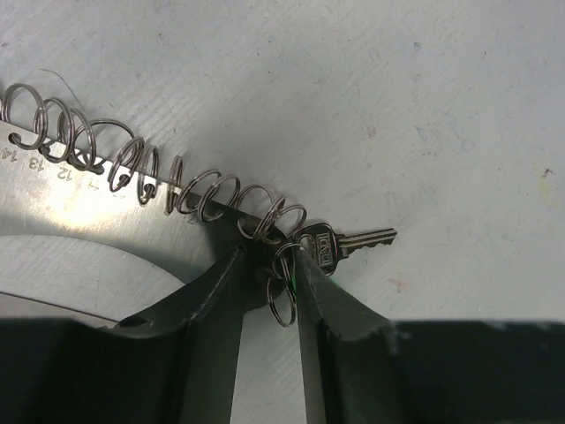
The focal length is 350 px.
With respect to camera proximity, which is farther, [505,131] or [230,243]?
[505,131]

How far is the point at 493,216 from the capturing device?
7.16 inches

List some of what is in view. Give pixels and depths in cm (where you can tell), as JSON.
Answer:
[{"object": "keyring", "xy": [282, 298]}, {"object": "pale tabletop", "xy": [415, 79], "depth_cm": 15.9}, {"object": "key", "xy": [342, 243], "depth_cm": 16.4}]

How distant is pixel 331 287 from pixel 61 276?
0.113 metres

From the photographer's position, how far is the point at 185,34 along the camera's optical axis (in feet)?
0.444

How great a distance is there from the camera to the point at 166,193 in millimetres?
144

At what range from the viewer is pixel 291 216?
6.21 inches

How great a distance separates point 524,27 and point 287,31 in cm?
11.8

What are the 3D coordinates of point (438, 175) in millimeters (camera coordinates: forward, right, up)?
(170, 78, 20)

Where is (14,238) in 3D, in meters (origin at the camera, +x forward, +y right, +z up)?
(0.135, -0.105, -0.009)

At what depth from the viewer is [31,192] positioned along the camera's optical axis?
133 millimetres

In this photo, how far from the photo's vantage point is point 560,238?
195 millimetres

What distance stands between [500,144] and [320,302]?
0.146 m

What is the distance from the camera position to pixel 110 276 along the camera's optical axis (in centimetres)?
14.6

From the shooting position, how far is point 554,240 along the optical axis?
19.4 cm

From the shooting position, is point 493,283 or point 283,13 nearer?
point 283,13

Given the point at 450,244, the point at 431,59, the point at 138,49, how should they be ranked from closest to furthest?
the point at 138,49 → the point at 431,59 → the point at 450,244

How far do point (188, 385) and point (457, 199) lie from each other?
16.0 centimetres
